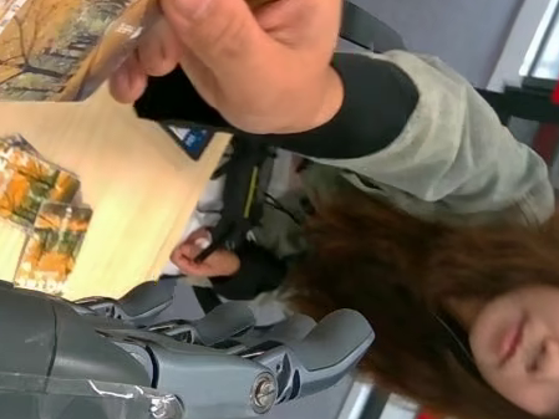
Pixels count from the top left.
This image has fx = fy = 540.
Prompt: Which one is deeper in the image, the spot at pixel (173, 177) or the spot at pixel (213, 251)? Tell me briefly.
Response: I'd go with the spot at pixel (213, 251).

Prompt: How far does the camera sit from the spot at pixel (21, 238)? Roughly is fine. Tell me briefly.
Response: 42 cm.

Prompt: Tell me the distance from the camera to the spot at pixel (524, 131). Roughly is fine. Tell me briefly.
Response: 98 cm or so.

Prompt: Report the depth value at the spot at pixel (8, 249). Roughly is fine. Tell me briefly.
Response: It's 41 cm away.

Prompt: Estimate the camera's range to the spot at pixel (143, 195). Roughly is fine. Tell me briefly.
Response: Roughly 51 cm from the viewpoint.

Prompt: Camera distance of the spot at pixel (91, 151)? Roughly is fine. Tell me briefly.
Response: 45 cm.

